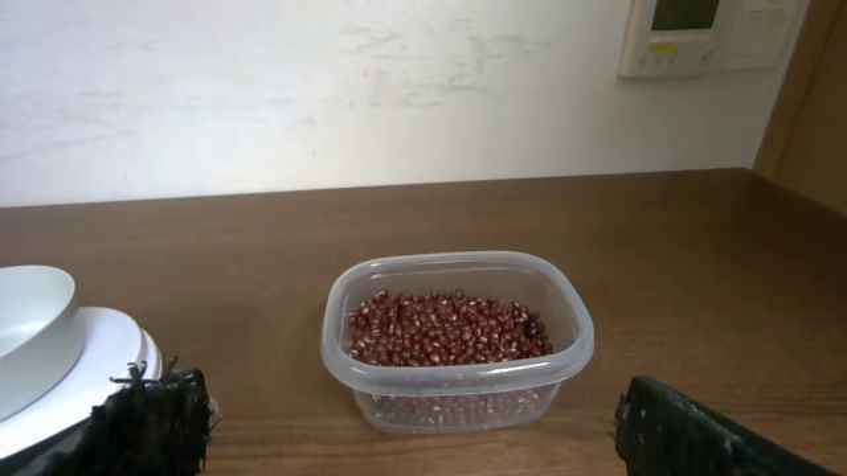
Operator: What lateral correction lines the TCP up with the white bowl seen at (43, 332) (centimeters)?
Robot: left by 22 cm
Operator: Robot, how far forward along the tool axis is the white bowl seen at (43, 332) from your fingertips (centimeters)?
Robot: 13 cm
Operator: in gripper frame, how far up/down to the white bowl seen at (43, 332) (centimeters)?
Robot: down by 8 cm
